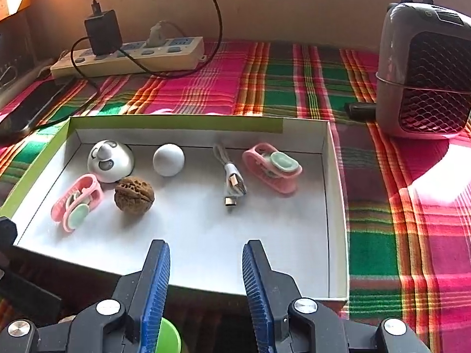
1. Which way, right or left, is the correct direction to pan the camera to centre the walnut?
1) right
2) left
2
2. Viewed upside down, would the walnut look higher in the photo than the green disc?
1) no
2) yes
1
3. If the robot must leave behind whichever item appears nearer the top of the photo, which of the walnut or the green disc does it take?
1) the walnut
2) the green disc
2
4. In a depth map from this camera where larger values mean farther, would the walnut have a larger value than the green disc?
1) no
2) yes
2
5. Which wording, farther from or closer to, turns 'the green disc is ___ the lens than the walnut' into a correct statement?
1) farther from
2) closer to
2
